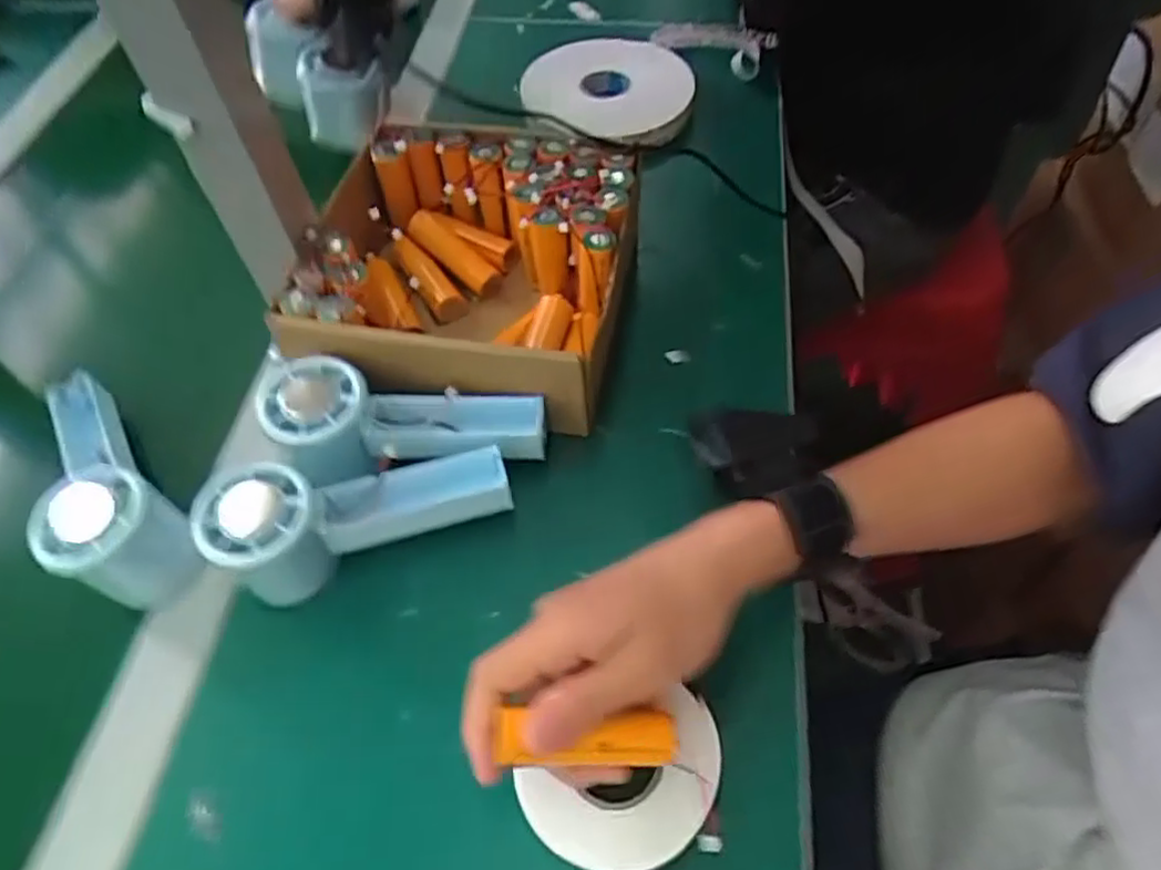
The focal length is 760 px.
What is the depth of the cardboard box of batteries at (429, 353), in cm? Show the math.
Endpoints: (266, 315), (599, 395)
True size ≈ 21.7 cm
Apparent size = √((599 − 266)² + (395 − 315)²) = 342 px
Depth = focal length × true size ÷ apparent size = 760 × 21.7 ÷ 342 = 48.2 cm
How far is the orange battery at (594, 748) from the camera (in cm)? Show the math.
Endpoints: (494, 735), (678, 737)
True size ≈ 7.4 cm
Apparent size = √((678 − 494)² + (737 − 735)²) = 184 px
Depth = focal length × true size ÷ apparent size = 760 × 7.4 ÷ 184 = 30.6 cm
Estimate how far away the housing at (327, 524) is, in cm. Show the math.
Endpoints: (190, 528), (513, 505)
True size ≈ 16.9 cm
Apparent size = √((513 − 190)² + (528 − 505)²) = 324 px
Depth = focal length × true size ÷ apparent size = 760 × 16.9 ÷ 324 = 39.6 cm
